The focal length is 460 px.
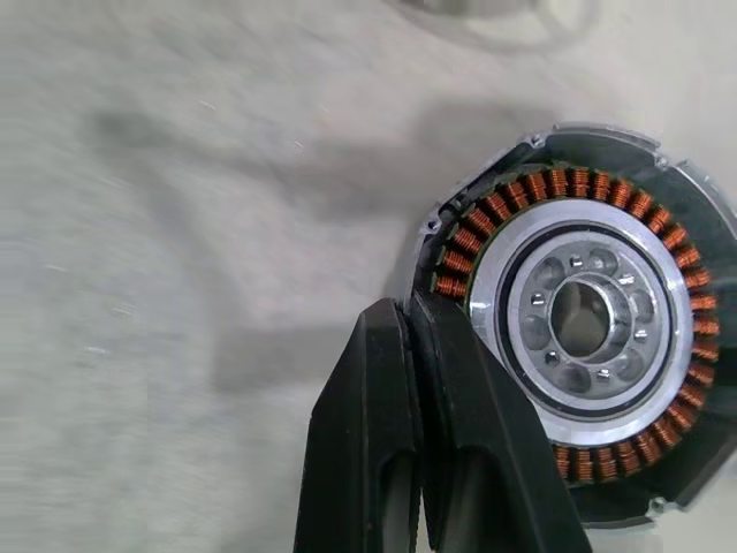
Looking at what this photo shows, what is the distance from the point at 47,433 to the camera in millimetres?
108

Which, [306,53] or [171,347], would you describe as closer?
[171,347]

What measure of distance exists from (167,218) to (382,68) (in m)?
0.088

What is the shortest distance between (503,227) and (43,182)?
12.1 cm

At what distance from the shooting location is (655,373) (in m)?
0.112

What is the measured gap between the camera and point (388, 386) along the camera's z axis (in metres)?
0.065

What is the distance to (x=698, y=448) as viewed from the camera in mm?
109

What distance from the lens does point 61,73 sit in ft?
0.420

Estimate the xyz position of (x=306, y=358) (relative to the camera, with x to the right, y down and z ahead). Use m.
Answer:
(-0.015, 0.023, 0.126)

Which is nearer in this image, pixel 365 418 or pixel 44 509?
pixel 365 418

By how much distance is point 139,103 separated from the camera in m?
0.131

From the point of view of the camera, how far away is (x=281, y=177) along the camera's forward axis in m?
0.137

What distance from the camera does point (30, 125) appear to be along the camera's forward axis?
12.3cm

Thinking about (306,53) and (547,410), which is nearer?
(547,410)

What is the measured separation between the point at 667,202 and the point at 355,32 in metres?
0.113

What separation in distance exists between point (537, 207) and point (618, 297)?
0.105 ft

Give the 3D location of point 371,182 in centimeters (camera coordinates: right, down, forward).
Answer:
(0.3, -2.9, 14.4)

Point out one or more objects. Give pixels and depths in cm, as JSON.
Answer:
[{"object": "motor housing", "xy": [576, 312], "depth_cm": 11.7}]
